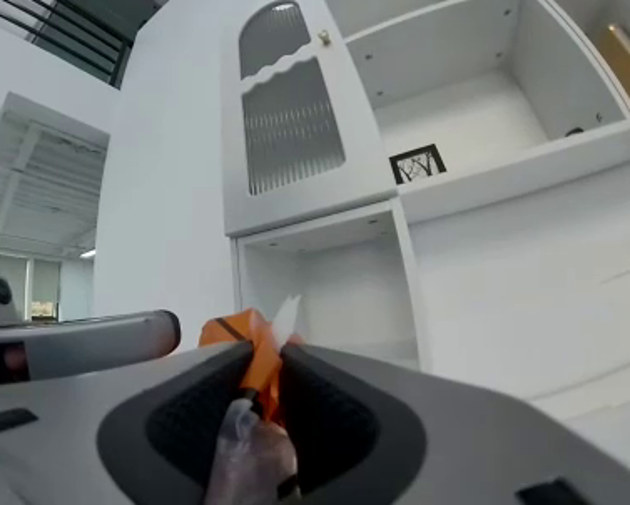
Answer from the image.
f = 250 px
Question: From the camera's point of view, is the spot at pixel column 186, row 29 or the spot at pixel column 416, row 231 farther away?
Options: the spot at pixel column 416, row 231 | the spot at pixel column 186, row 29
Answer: the spot at pixel column 186, row 29

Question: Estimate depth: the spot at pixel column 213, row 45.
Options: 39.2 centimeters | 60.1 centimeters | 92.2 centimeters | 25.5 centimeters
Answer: 92.2 centimeters

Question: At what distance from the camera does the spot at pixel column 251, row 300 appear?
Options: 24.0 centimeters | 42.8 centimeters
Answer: 42.8 centimeters

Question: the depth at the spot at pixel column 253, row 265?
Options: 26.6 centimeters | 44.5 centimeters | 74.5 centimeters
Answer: 44.5 centimeters

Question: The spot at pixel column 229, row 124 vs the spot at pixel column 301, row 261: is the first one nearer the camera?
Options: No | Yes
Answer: Yes

